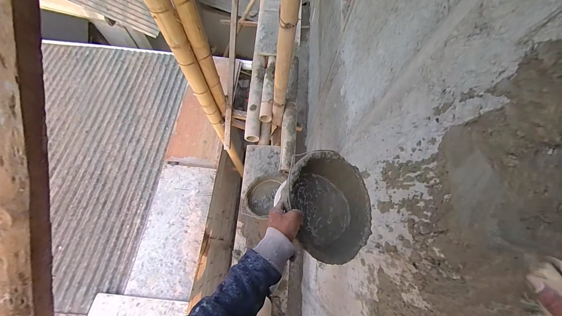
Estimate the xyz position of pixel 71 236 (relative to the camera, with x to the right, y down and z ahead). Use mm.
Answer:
(-1679, 627, 1920)

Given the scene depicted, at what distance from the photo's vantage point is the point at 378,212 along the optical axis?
100.5 centimetres

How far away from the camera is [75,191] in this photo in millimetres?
2086

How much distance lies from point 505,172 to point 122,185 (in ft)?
8.162

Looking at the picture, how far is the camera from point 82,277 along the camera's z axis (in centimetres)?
177.5

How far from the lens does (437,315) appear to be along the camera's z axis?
2.051 feet

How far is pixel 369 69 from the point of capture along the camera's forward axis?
1.212 metres

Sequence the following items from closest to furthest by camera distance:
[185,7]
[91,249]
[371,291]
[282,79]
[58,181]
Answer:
[185,7] < [371,291] < [282,79] < [91,249] < [58,181]

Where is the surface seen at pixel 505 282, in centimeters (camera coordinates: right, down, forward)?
(42.1, 23.4, 44.9)

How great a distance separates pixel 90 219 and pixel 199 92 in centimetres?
161.1

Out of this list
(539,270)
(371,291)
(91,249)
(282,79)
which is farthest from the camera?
(91,249)

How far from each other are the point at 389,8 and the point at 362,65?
1.033 ft

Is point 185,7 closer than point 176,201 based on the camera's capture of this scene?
Yes

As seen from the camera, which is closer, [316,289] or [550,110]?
[550,110]

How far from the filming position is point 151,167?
2236 mm

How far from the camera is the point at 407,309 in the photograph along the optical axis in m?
0.757

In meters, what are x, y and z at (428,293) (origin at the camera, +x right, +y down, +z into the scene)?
(0.402, 0.370, 0.653)

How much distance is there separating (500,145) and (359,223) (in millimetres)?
333

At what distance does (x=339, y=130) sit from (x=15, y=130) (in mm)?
1591

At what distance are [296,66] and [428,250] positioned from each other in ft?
4.386

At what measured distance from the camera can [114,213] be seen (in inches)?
79.83

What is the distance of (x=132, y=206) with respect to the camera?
204.8 cm

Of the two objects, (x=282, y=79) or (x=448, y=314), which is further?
(x=282, y=79)
